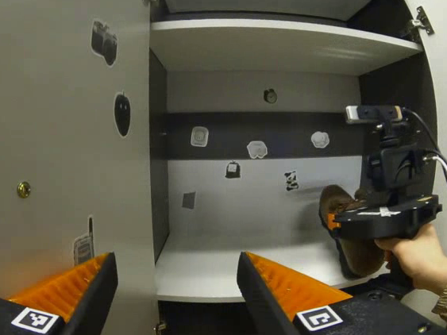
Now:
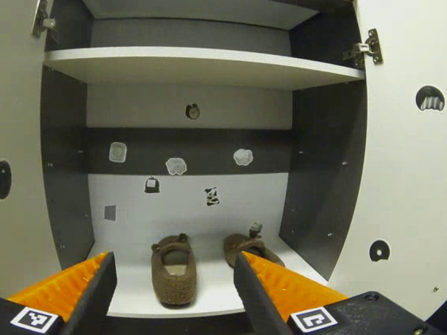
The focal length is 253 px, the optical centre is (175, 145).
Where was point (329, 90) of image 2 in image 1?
[392, 69]
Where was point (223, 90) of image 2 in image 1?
[298, 76]
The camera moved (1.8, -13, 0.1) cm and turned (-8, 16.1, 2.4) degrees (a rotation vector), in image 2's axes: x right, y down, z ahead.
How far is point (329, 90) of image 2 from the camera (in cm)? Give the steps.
Same point in image 1: (392, 69)
Lens distortion: too large to triangulate
Estimated depth ≈ 42.2 cm
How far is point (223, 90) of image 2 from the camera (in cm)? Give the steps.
Same point in image 1: (298, 76)
Lens distortion: too large to triangulate
Estimated depth ≈ 56.4 cm
